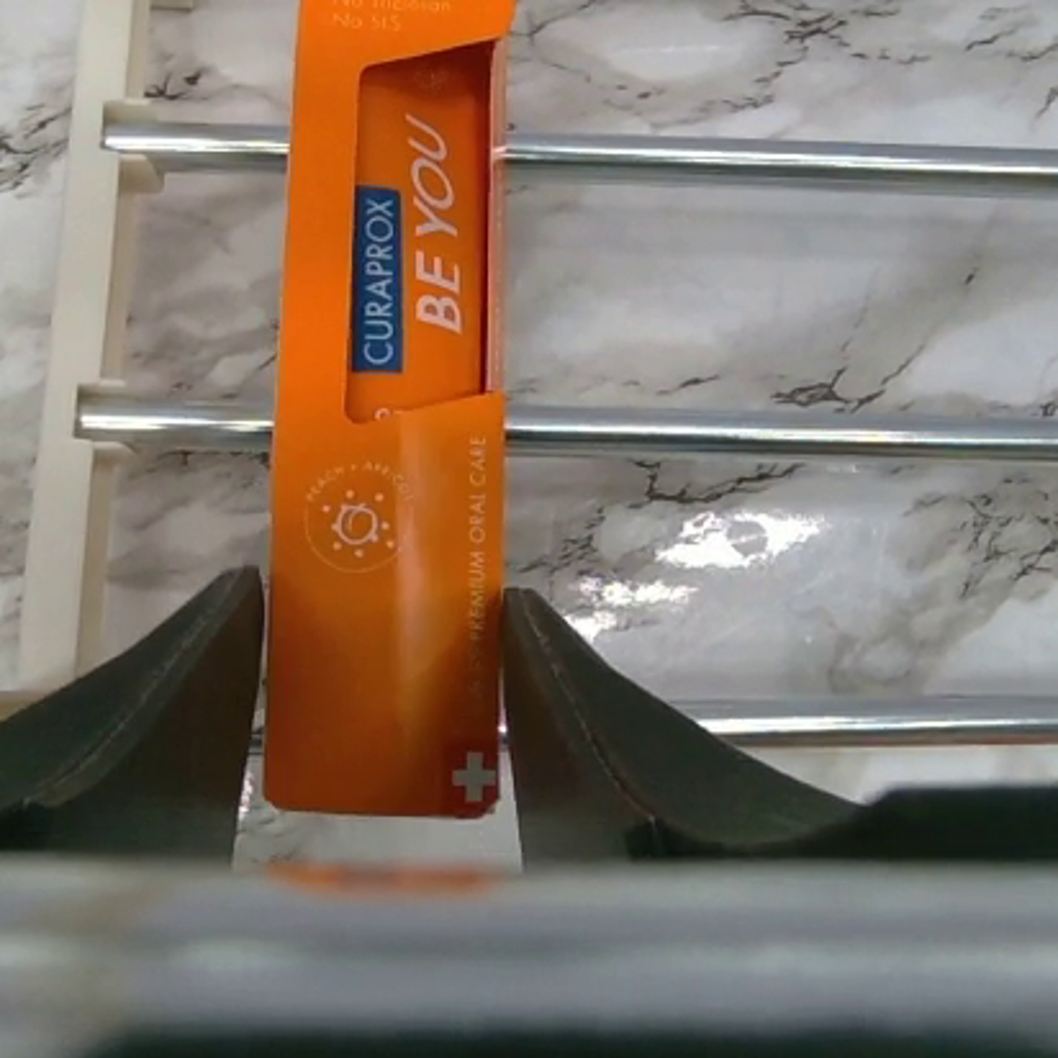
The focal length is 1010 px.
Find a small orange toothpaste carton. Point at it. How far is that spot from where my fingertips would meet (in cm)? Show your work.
Where the fingertips would meet: pixel (377, 611), depth ≈ 14.9 cm
Small orange toothpaste carton: pixel (389, 458), depth ≈ 14.5 cm
Forward = object depth − fingertip depth = 14.5 − 14.9 = -0.4 cm
Right of the fingertips ≈ 0.2 cm
Down from the fingertips ≈ -2.3 cm
Distance = √(forward² + right² + down²) = √((-0.4)² + 0.2² + (-2.3)²) = 2.3 cm
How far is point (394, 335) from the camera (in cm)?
15.1
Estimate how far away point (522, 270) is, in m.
0.226
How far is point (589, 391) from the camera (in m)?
0.220
